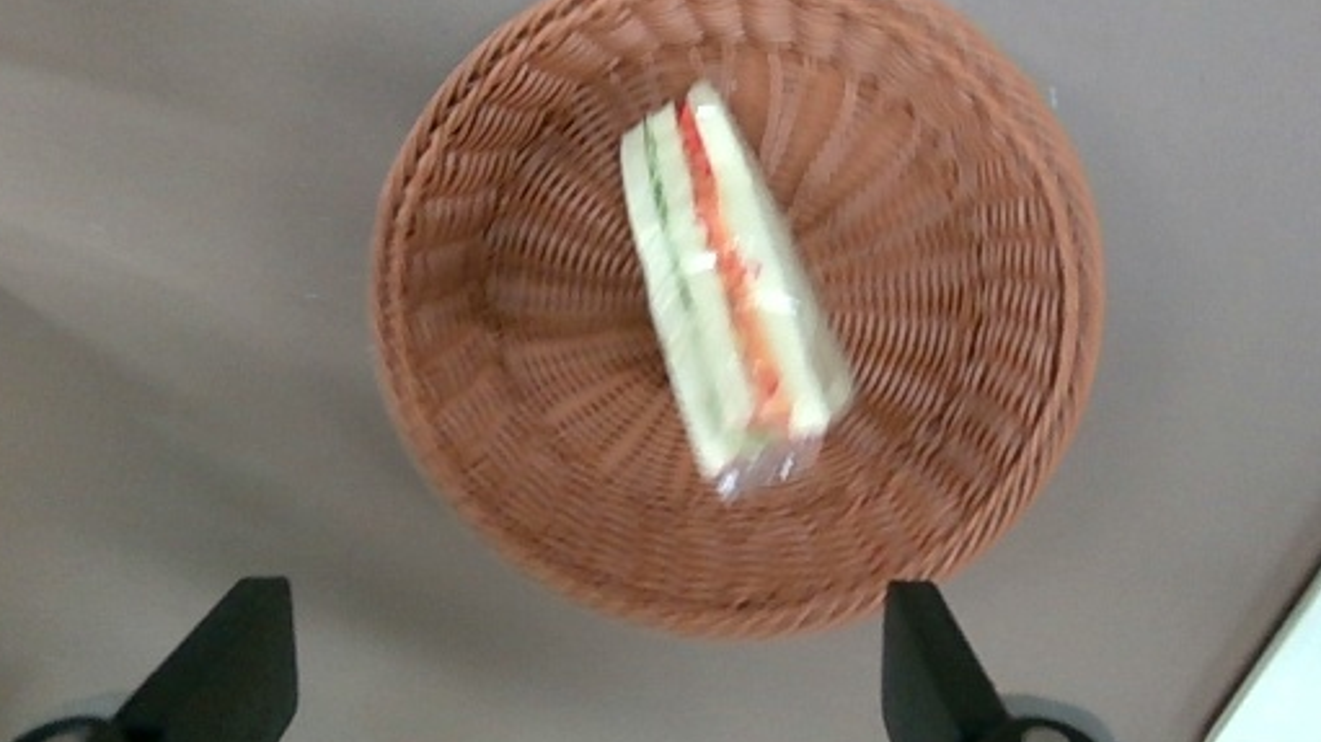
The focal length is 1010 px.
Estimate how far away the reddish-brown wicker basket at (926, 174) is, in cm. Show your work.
Physical size: about 29.0 cm
Edge pixels: (373, 290), (1099, 290)
Size in pixels = 1099 - 373 = 726 px
Distance = focal length * physical size / size in pixels = 1010 * 29.0 / 726 = 40.3 cm
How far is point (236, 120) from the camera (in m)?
0.45
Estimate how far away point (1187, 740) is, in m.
0.51
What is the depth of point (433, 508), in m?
0.50
